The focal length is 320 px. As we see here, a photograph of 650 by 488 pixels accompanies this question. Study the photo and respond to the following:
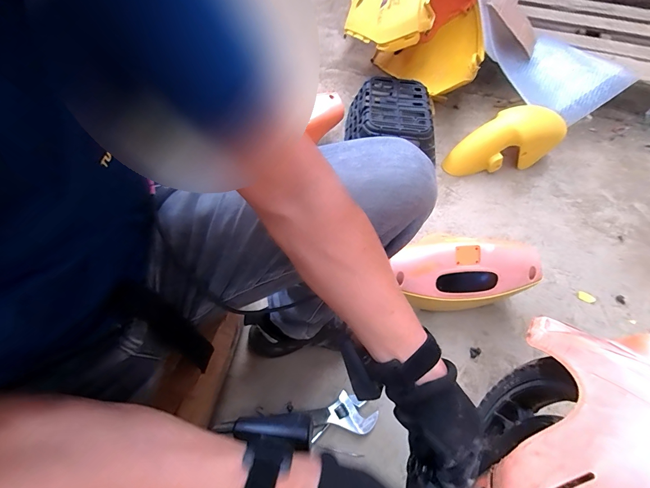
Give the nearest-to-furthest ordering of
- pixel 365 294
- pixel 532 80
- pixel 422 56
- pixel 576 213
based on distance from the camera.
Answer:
pixel 365 294 → pixel 576 213 → pixel 532 80 → pixel 422 56

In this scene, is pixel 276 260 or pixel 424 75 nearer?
pixel 276 260

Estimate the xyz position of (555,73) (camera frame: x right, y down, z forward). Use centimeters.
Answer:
(74.6, -55.1, 104.9)

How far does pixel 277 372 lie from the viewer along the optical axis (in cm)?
65.2

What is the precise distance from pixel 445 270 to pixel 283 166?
0.462 m

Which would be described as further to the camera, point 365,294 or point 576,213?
point 576,213

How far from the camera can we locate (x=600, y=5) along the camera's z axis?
4.233 ft

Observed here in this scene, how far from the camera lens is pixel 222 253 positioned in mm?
367

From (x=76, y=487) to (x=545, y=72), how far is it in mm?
1411

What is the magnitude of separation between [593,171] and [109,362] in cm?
121.7

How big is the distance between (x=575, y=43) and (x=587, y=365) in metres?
1.313

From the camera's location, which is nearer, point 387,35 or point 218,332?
point 218,332

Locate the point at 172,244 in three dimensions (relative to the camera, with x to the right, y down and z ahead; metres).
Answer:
(-0.166, 0.001, 0.350)

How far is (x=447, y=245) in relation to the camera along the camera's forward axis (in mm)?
621

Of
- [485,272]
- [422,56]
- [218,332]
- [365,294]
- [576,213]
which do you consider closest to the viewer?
[365,294]

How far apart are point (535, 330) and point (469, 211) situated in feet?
1.592

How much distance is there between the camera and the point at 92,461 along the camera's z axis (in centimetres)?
20.9

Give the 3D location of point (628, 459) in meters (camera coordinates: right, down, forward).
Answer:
(0.235, 0.166, 0.250)

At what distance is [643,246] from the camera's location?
0.811m

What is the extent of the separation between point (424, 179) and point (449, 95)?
1037mm

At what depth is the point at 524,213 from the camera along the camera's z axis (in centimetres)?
87.0

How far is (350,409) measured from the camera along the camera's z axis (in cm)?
60.0

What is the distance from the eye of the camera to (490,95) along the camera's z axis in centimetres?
116.6
